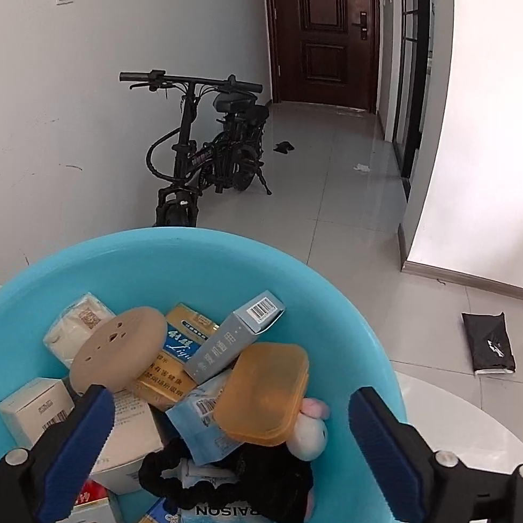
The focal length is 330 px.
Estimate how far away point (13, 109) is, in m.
0.714
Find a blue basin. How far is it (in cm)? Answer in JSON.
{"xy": [369, 358], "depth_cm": 16.1}
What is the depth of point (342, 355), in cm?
17.4
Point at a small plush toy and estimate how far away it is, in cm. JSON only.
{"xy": [308, 431], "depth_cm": 16.0}
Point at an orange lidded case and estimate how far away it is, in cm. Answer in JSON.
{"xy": [264, 396], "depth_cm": 16.5}
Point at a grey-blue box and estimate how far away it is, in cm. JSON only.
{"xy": [239, 334], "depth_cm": 18.8}
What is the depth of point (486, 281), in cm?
121.3
